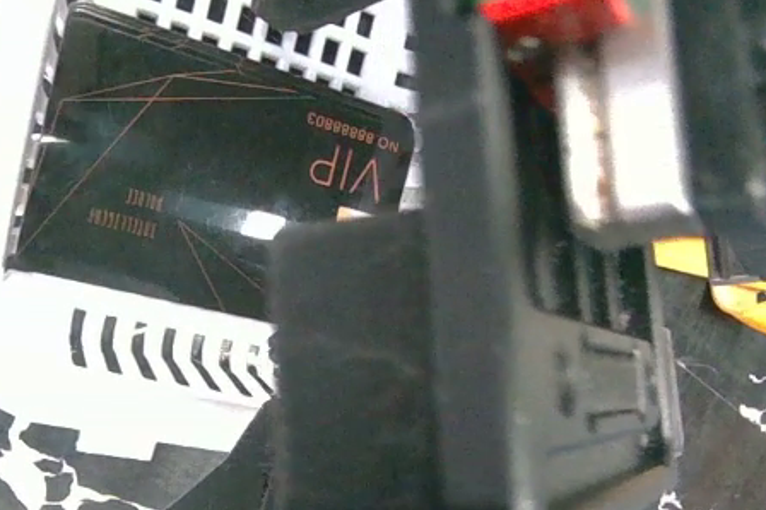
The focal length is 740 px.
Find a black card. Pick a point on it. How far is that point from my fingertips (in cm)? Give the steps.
Where the fingertips would meet: pixel (291, 420), depth: about 14.9 cm
Black card: pixel (202, 149), depth: about 17.1 cm
Forward = object depth - fingertip depth = 17.1 - 14.9 = 2.2 cm
Right of the fingertips: about -2.1 cm
Down from the fingertips: about -6.0 cm
Distance = sqrt(forward^2 + right^2 + down^2) = sqrt(2.2^2 + (-2.1)^2 + (-6.0)^2) = 6.7 cm
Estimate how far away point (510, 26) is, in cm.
4.3
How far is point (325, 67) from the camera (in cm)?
18.0
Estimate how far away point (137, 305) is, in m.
0.171
